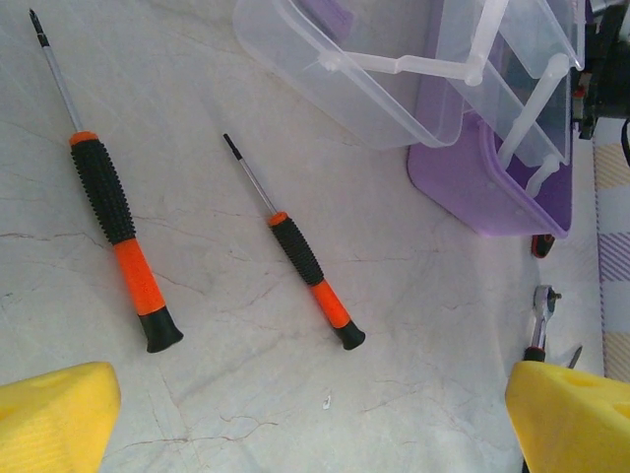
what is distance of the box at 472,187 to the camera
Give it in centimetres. 28.1 cm
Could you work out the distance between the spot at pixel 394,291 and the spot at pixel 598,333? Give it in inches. 20.1 in
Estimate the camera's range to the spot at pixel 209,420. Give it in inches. 7.3 in
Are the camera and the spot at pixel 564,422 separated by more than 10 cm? no
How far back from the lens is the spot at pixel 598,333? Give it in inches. 23.5 in
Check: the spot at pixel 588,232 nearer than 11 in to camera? no
